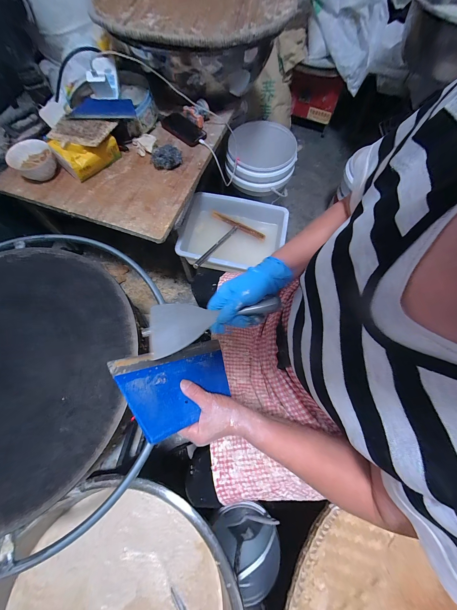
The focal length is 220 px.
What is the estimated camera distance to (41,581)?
544mm

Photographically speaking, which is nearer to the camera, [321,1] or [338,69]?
[321,1]

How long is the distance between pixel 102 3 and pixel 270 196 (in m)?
0.82

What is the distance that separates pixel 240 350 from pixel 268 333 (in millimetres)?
180

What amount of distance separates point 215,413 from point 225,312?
0.495 feet

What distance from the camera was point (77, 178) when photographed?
68.7 centimetres

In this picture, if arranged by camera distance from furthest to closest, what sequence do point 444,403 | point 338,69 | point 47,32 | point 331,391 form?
1. point 338,69
2. point 47,32
3. point 331,391
4. point 444,403

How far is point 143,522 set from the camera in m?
0.59

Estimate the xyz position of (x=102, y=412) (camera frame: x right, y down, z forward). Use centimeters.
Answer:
(-25.1, 21.3, 44.7)

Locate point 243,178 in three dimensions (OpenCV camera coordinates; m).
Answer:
(0.066, -0.541, 0.960)

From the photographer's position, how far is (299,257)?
372 mm

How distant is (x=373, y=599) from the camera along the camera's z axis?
494 mm

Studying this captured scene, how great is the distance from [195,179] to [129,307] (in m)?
0.45

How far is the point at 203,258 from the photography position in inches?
28.18

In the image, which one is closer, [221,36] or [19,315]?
[19,315]

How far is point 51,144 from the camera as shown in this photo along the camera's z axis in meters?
0.63

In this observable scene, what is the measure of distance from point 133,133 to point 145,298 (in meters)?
0.69

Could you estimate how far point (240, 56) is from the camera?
0.71 meters

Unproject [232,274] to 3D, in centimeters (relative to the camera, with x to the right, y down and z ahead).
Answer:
(1.1, -9.0, 65.9)

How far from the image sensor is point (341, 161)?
1.39 metres

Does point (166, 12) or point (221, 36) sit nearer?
point (221, 36)

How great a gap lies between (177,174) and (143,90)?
382 millimetres

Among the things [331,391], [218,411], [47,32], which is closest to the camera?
[331,391]
